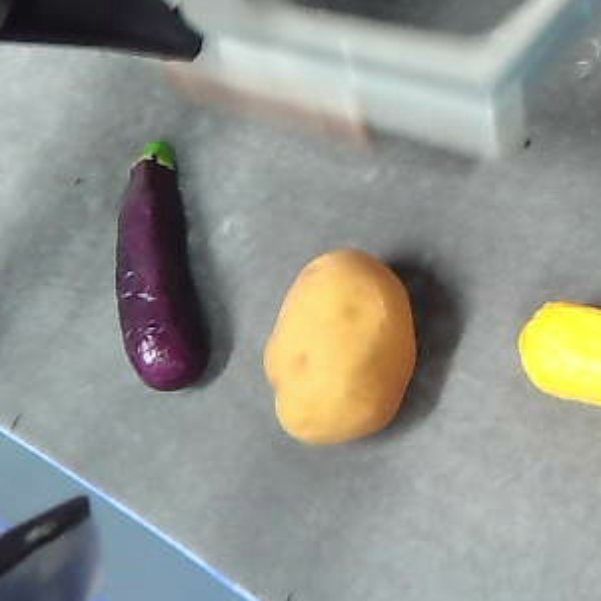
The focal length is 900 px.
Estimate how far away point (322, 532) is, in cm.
41.4
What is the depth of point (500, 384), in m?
0.40
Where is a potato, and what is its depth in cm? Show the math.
Location: (338, 348)
Endpoints: (308, 442), (379, 257)
Apparent span = sqrt((379 - 308)**2 + (442 - 257)**2) = 198 px
Physical span ~ 8.9 cm
Distance = focal length * physical span / apparent span = 900 * 8.9 / 198 = 40.5 cm
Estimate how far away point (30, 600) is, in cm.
10.8
